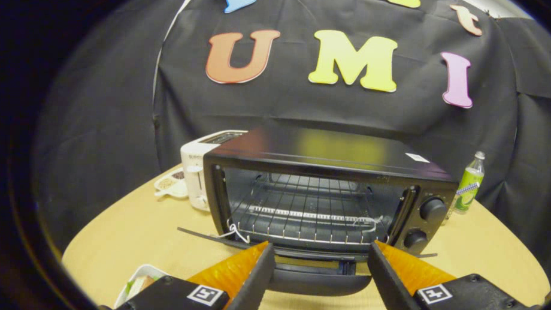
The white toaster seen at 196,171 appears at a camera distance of 13 in.
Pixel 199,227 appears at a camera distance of 14 in.
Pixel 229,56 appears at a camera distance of 29 in.
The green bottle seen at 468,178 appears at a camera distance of 12 in.
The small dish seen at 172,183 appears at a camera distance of 19 in.
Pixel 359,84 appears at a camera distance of 26 in.
